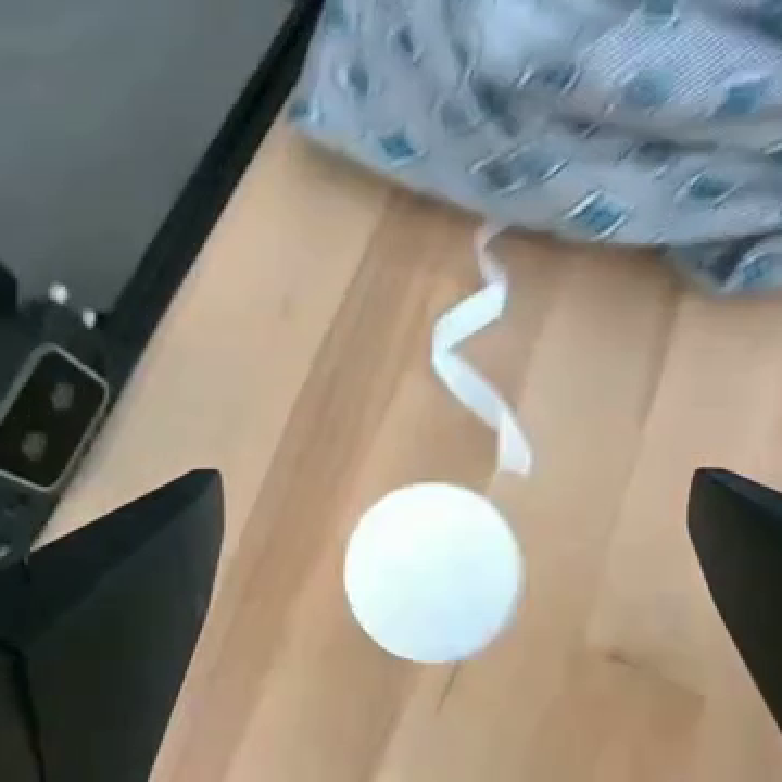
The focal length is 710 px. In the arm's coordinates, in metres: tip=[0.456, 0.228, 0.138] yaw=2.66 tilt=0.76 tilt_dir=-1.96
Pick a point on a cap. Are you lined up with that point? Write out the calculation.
Cap: at (431, 570)
Where the gripper would land if lowered straight down: (478, 593)
Offset right in the image ≈ -0.014 m
Offset up in the image ≈ 0.006 m
Image right, in the arm's axes = (cos(yaw), sin(yaw)) = (cos(2.66), sin(2.66)) = (-0.886, 0.463)
Image up, in the arm's axes = (-sin(yaw), cos(yaw)) = (-0.463, -0.886)
Move = offset right · image right + offset up · image up = -0.014 · (-0.886, 0.463) + 0.006 · (-0.463, -0.886) = (0.010, -0.012) m
Target = tip + move = (0.456, 0.228) + (0.010, -0.012) = (0.466, 0.216) m
Length of the move = √(0.010² + (-0.012)²) = 0.016 m
Lined up (within 0.02 m)? 0.016 < 0.02, so yes
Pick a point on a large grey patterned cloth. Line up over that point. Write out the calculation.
Large grey patterned cloth: at (698, 131)
Where the gripper would land if lowered straight down: (478, 593)
Offset right in the image ≈ 0.078 m
Offset up in the image ≈ 0.145 m
Image right, in the arm's axes = (cos(yaw), sin(yaw)) = (cos(2.66), sin(2.66)) = (-0.886, 0.463)
Image up, in the arm's axes = (-sin(yaw), cos(yaw)) = (-0.463, -0.886)
Move = offset right · image right + offset up · image up = 0.078 · (-0.886, 0.463) + 0.145 · (-0.463, -0.886) = (-0.136, -0.092) m
Target = tip + move = (0.456, 0.228) + (-0.136, -0.092) = (0.320, 0.136) m
Length of the move = √((-0.136)² + (-0.092)²) = 0.164 m
Lined up before moving (within 0.02 m)? 0.164 ≥ 0.02, so no
